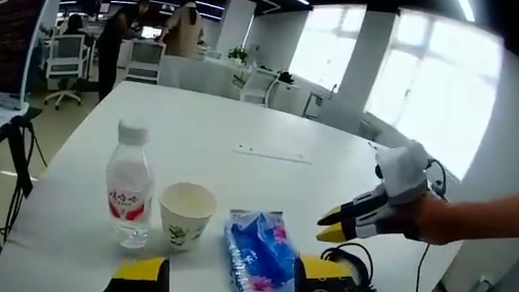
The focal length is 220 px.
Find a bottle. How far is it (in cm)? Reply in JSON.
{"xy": [128, 172], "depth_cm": 20.3}
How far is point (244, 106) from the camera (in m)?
1.094
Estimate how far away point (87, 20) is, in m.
2.303
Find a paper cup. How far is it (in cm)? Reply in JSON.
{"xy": [188, 204], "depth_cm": 29.1}
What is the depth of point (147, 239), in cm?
28.9
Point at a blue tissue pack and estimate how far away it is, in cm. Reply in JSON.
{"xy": [261, 250], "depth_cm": 29.0}
